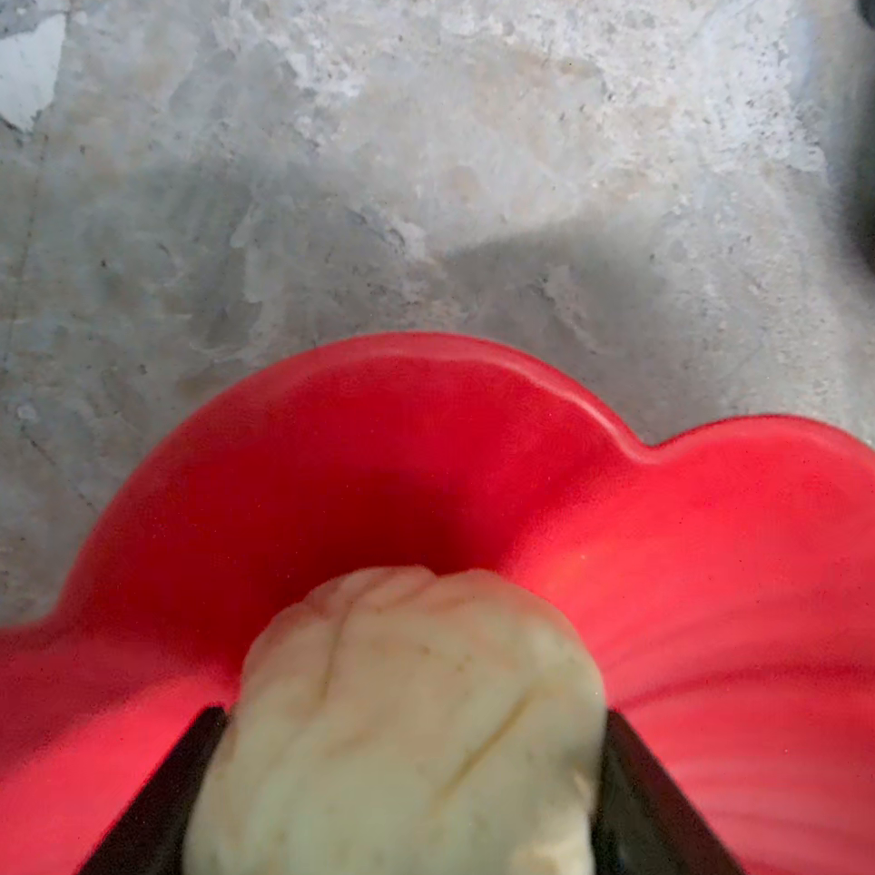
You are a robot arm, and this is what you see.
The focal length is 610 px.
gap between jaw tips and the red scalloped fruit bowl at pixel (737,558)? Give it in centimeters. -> About 7.7 centimetres
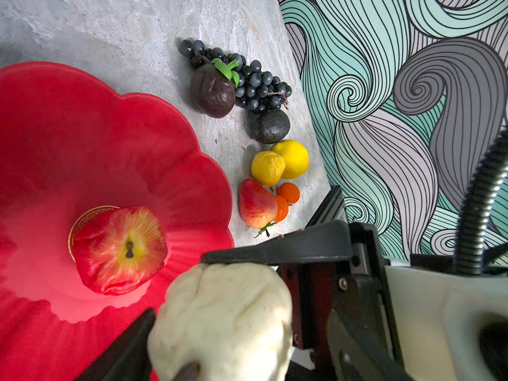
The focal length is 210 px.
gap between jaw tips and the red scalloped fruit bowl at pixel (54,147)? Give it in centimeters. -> About 19.4 centimetres
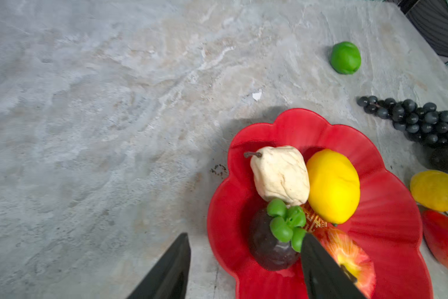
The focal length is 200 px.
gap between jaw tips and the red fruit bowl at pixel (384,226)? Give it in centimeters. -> About 24.9 centimetres
